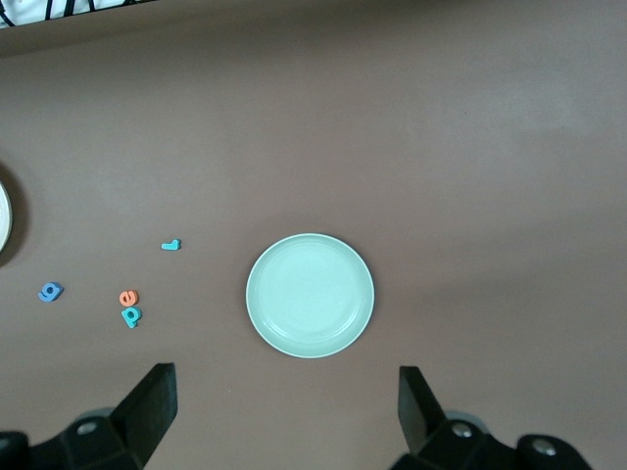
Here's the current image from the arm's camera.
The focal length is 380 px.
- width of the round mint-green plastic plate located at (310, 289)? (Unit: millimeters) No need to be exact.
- around 198 mm
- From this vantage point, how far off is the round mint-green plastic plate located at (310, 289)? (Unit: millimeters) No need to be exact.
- around 607 mm
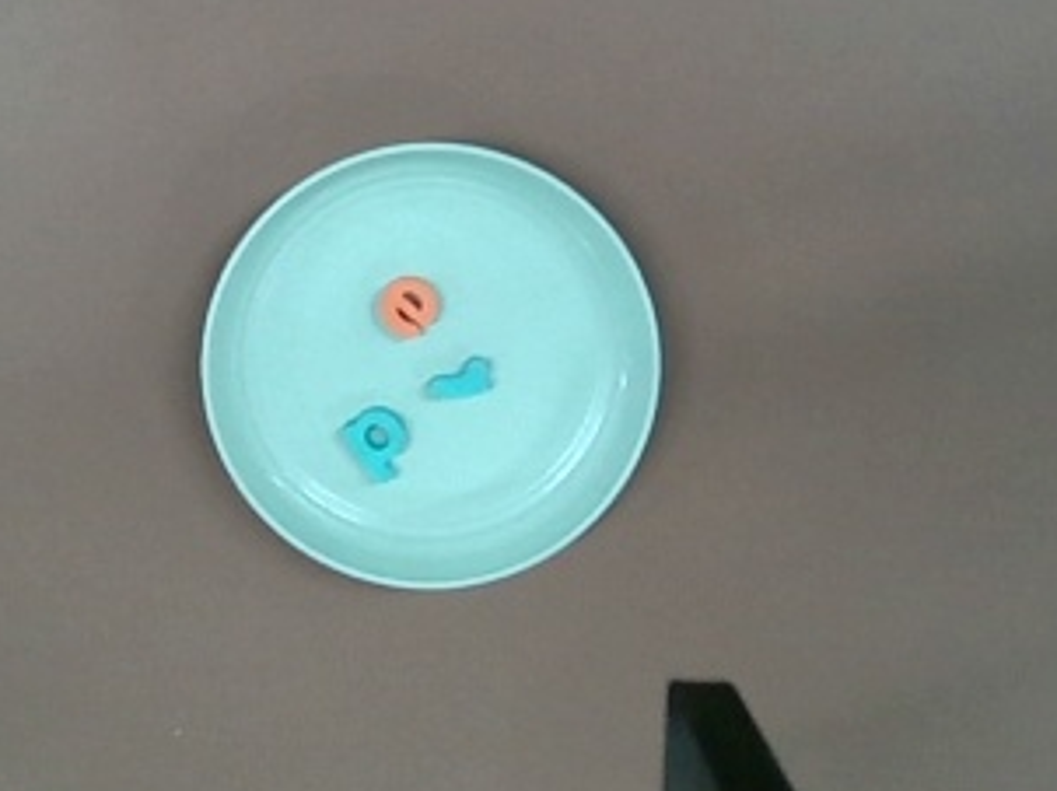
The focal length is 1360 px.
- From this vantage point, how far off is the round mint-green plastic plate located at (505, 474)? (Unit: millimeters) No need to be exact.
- around 613 mm
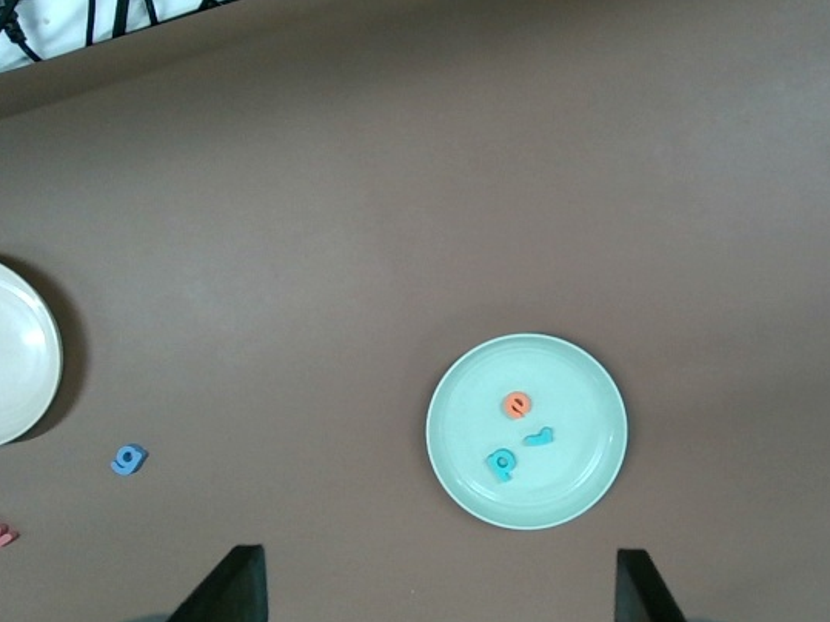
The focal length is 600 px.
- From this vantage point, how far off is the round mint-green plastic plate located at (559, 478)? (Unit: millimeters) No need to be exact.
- around 612 mm
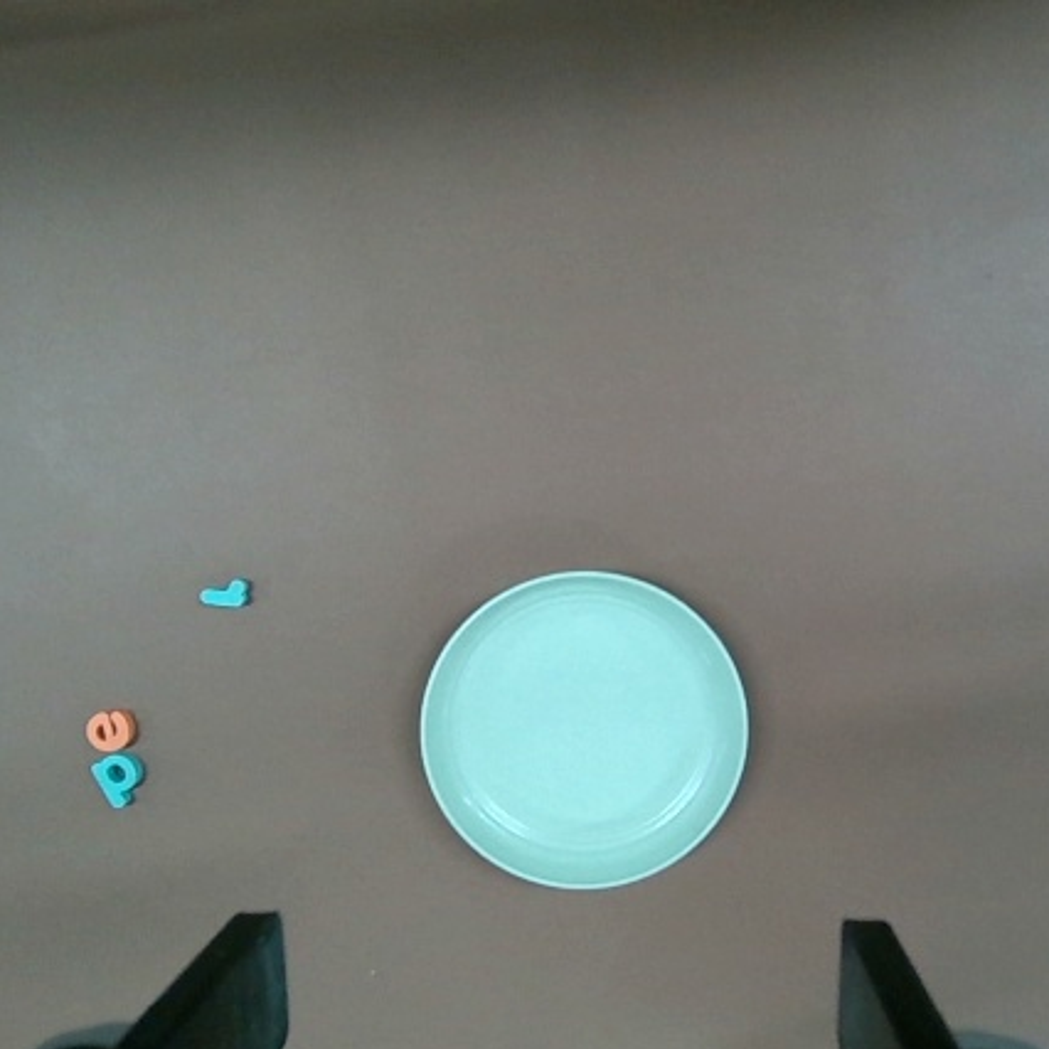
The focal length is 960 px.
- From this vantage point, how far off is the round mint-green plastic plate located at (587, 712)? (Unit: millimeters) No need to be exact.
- around 597 mm
